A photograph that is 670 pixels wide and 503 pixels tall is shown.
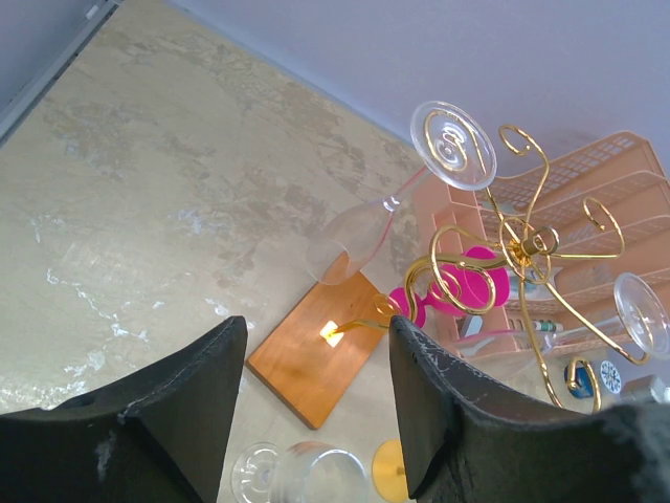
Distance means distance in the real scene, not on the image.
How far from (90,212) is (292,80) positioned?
1.362 feet

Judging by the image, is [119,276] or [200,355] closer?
[200,355]

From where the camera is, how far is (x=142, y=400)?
0.240ft

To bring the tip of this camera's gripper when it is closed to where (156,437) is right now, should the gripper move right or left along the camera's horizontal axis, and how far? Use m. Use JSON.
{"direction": "left", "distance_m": 0.025}

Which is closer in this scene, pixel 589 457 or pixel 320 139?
pixel 589 457

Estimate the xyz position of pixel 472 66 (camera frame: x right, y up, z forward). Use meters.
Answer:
(0.224, 0.319, 0.684)

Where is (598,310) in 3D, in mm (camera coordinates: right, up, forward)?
(475, -102, 743)

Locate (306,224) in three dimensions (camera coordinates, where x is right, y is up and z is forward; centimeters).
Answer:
(-5.1, 4.5, 61.3)

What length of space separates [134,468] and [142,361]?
0.422 meters

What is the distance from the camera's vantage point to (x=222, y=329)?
0.413 feet

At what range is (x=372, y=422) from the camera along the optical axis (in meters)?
0.544

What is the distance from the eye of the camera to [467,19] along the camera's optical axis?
2.036 feet

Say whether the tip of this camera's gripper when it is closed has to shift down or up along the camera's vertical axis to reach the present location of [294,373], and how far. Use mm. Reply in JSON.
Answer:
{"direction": "down", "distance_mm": 119}

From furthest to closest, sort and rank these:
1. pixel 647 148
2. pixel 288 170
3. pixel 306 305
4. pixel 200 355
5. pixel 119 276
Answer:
pixel 647 148 > pixel 288 170 > pixel 306 305 > pixel 119 276 > pixel 200 355

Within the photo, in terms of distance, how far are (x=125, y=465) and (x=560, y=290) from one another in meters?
0.883

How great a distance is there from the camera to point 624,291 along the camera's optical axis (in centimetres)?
30.7

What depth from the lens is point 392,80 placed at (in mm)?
731

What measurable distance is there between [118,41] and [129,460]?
67.4 cm

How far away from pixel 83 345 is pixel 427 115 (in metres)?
0.401

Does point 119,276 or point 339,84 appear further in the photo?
point 339,84

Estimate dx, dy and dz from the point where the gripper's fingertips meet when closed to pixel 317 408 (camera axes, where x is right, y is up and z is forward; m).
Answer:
(-0.019, -0.161, 0.345)

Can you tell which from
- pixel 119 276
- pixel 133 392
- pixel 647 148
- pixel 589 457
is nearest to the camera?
pixel 589 457

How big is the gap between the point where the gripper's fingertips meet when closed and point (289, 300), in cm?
41.0

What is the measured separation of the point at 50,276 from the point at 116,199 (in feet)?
0.378

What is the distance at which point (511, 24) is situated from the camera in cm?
61.6

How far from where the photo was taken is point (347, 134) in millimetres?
734

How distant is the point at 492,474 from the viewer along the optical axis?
0.183ft
